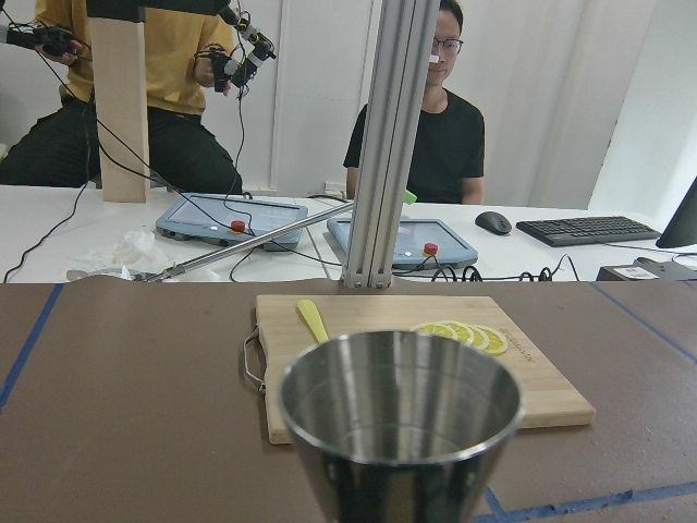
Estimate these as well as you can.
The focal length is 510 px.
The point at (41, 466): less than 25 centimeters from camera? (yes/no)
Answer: No.
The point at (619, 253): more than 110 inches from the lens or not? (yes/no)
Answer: No.
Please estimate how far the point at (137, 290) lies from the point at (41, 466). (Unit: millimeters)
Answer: Just about 285 millimeters.
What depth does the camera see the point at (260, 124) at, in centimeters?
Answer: 247 centimeters.
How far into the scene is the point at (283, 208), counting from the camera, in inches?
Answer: Depth: 47 inches.
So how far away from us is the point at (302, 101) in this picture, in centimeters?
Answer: Around 247 centimeters.
